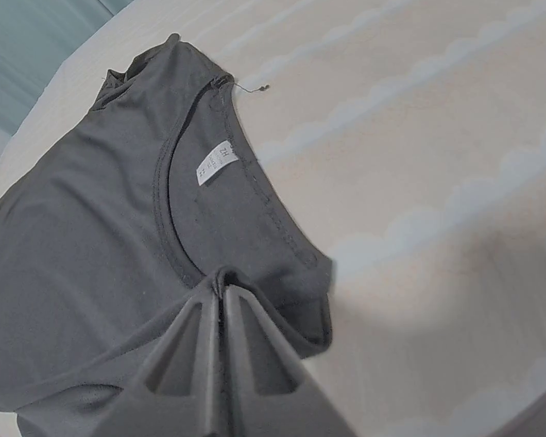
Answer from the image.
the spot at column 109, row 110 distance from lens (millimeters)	273
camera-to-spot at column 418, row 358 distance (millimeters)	96
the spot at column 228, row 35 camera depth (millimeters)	246
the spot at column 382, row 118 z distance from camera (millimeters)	139
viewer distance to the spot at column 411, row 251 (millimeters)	112
